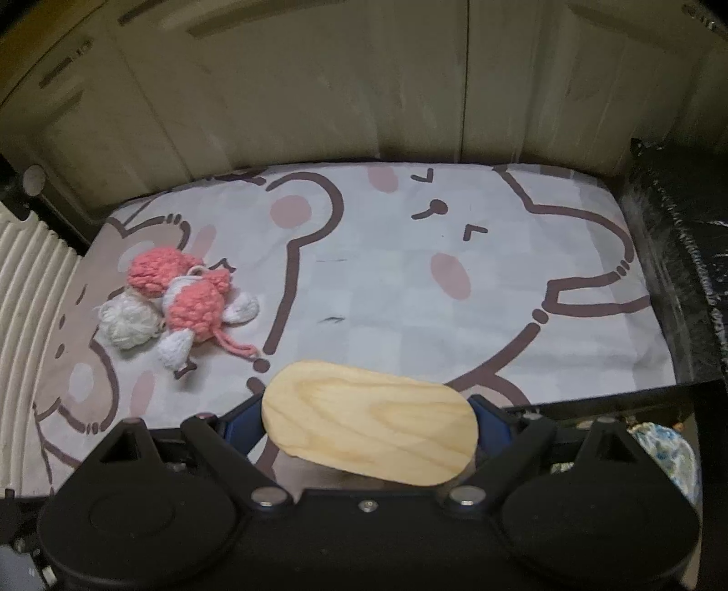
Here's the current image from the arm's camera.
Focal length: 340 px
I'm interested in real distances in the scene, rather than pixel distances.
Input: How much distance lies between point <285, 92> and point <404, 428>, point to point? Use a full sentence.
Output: Between point <285, 92> and point <404, 428>, the distance is 0.331 m.
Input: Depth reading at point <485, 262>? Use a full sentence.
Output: The range from the camera to point <485, 262> is 0.282 m.
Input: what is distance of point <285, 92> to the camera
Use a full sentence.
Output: Measured from the camera, point <285, 92> is 0.283 m away.
